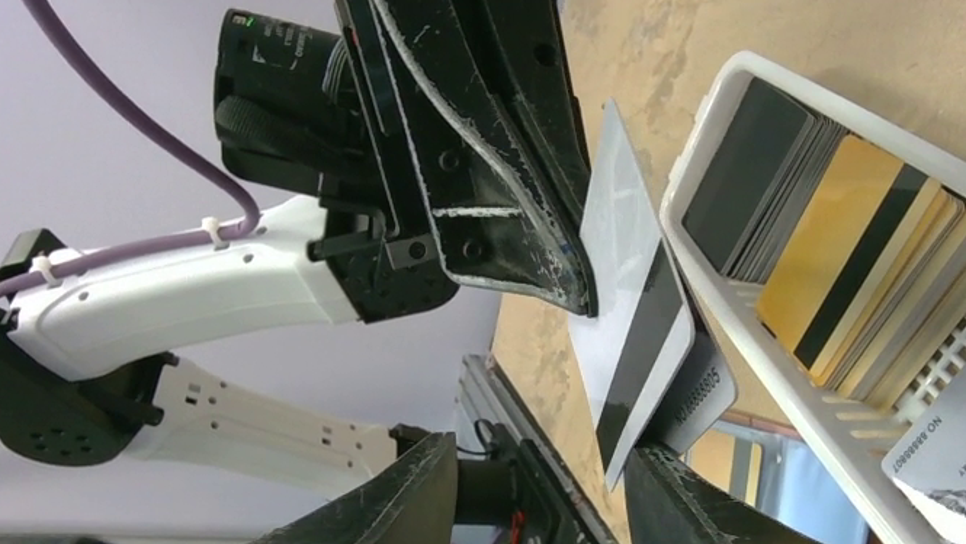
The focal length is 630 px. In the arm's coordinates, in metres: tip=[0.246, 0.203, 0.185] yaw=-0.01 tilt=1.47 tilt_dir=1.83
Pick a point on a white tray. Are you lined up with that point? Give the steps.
White tray: at (847, 431)
Going straight down, the gripper lands at: (954, 496)
Gap right in the picture ≈ -0.035 m
Gap up in the picture ≈ 0.033 m
Picture right, in the arm's axes = (cos(yaw), sin(yaw)) = (cos(-0.01), sin(-0.01)) = (1.000, -0.010)
Picture up, in the arm's axes = (-sin(yaw), cos(yaw)) = (0.010, 1.000)
Move = gap right × picture right + gap up × picture up = -0.035 × (1.000, -0.010) + 0.033 × (0.010, 1.000) = (-0.035, 0.033) m
Goal = tip + move = (0.246, 0.203) + (-0.035, 0.033) = (0.211, 0.236) m
Length of the move = √((-0.035)² + 0.033²) = 0.048 m
Lined up (within 0.02 m)? 0.048 ≥ 0.02, so no
